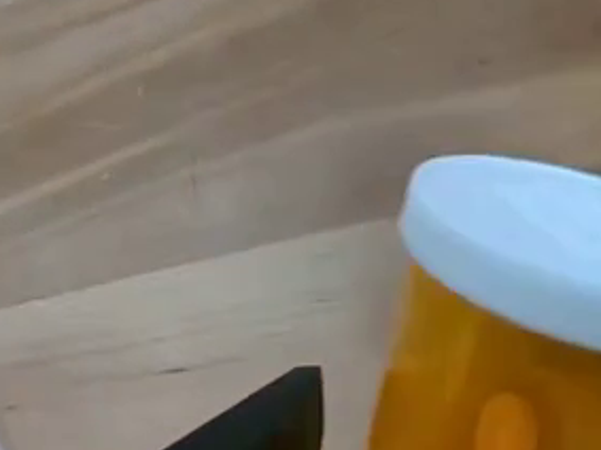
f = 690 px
Tell me the distance from the viewpoint to the point at (548, 264). Answer in mm.
The point at (548, 264) is at a depth of 71 mm.
Tell me the distance from the viewpoint to the point at (459, 243). Answer in mm.
The point at (459, 243) is at a depth of 77 mm.
Tell me the distance from the viewpoint to the point at (438, 247). Answer in mm.
The point at (438, 247) is at a depth of 79 mm.
Tell me the distance from the viewpoint to the point at (563, 226). Answer in mm.
The point at (563, 226) is at a depth of 77 mm.
